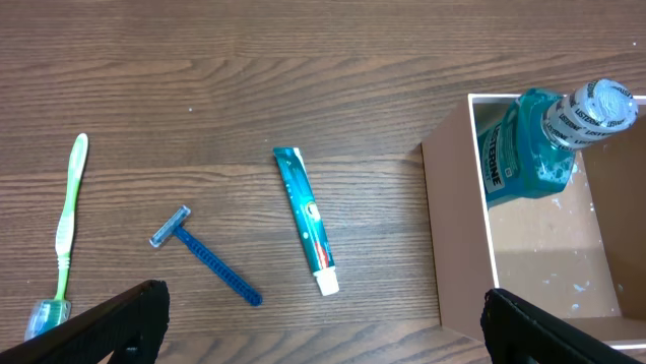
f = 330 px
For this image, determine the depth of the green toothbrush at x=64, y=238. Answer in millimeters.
298 millimeters

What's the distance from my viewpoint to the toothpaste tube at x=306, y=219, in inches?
11.9 inches

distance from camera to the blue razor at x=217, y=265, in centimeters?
29.9 centimeters

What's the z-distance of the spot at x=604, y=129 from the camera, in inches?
6.9 inches

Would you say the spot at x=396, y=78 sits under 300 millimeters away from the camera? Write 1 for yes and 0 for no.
0

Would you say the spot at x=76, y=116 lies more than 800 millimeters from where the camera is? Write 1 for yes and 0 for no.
0

